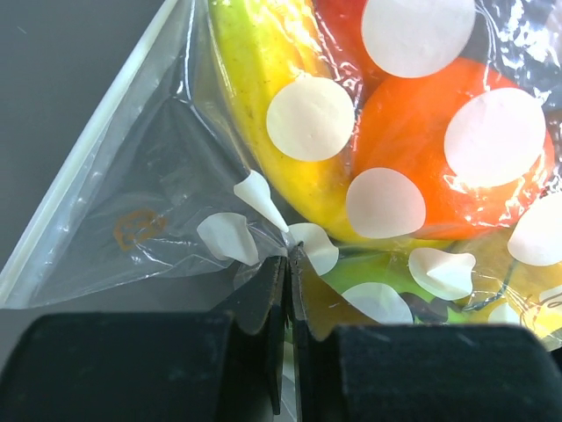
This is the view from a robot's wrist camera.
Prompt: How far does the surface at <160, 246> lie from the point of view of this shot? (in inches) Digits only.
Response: 6.7

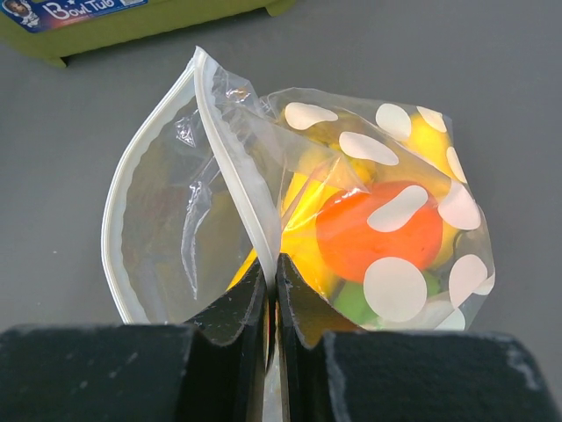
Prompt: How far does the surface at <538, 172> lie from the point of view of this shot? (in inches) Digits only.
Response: 11.2

